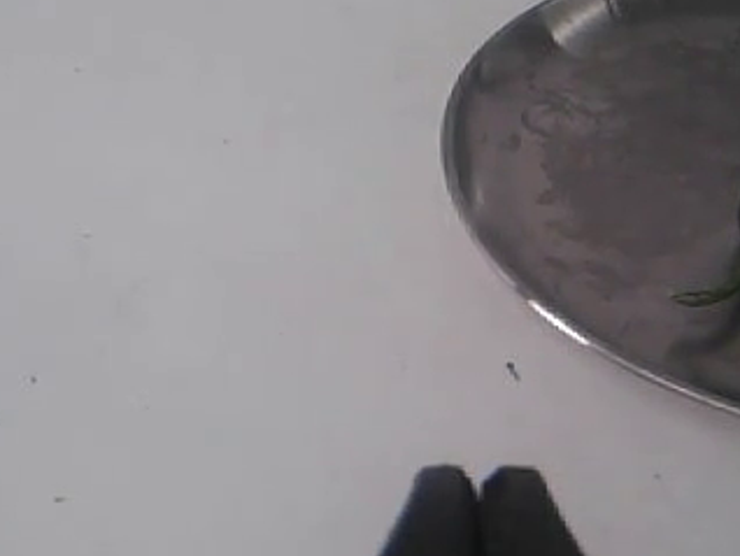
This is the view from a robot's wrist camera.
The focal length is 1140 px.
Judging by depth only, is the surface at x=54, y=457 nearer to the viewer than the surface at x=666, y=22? Yes.
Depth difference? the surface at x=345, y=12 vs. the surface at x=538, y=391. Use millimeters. Approximately 169 mm.
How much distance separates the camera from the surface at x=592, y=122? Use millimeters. Approximately 394 mm.
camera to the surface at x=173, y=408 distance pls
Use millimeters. Approximately 301 mm.
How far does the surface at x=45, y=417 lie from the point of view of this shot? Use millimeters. Approximately 301 mm.
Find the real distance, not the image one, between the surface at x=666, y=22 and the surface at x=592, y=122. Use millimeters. Approximately 80 mm.
